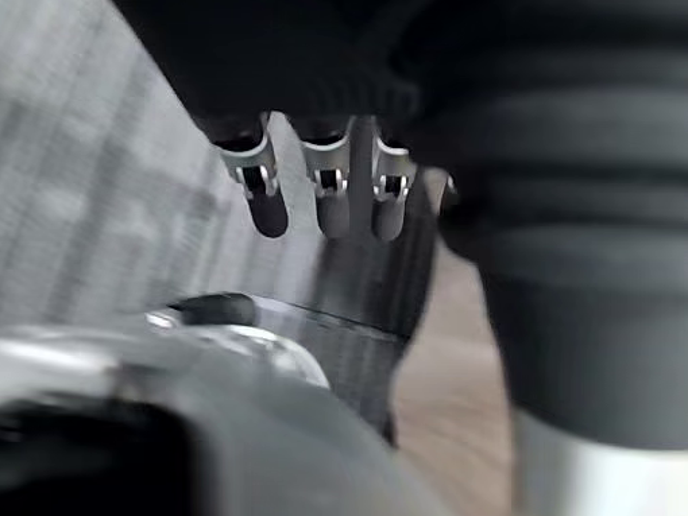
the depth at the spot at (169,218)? 0.618 m
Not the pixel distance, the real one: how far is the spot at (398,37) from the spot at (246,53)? 0.029 m
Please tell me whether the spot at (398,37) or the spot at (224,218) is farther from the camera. the spot at (224,218)
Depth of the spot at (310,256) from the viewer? 0.715 m
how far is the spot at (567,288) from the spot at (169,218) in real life 0.634 m
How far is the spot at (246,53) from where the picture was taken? 0.075 m
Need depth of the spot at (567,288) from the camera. 0.061 m
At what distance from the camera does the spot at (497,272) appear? 0.066 m
